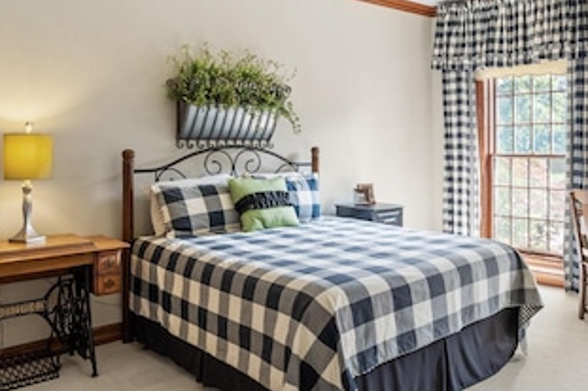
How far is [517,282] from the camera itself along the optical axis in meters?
3.38

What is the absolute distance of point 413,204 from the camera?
5.96m

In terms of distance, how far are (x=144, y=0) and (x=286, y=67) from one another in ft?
3.93

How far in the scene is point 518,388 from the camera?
3129 mm

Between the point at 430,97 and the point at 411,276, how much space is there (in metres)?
3.47

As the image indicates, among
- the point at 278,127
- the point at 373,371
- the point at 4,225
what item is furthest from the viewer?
the point at 278,127

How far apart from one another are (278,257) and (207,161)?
1.60 meters

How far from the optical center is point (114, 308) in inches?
172

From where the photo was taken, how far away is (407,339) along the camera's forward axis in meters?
2.87

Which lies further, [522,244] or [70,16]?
[522,244]

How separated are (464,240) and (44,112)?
8.77ft

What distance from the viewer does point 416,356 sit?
9.72ft

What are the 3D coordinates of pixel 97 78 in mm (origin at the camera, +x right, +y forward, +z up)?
(-1236, 4230, 773)

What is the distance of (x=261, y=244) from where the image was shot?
3.78m

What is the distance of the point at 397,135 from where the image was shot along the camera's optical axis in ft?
19.0

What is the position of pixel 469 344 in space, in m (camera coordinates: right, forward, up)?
(0.94, 3.18, -0.80)

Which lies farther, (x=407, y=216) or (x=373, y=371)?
(x=407, y=216)

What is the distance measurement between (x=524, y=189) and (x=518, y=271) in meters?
2.30

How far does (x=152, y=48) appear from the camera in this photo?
4.41 m

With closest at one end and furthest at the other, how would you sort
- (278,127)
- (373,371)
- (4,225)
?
(373,371) → (4,225) → (278,127)

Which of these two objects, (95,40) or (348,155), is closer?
(95,40)

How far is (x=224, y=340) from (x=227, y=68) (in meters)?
2.23

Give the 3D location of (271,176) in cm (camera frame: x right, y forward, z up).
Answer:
(-14, 465, 15)
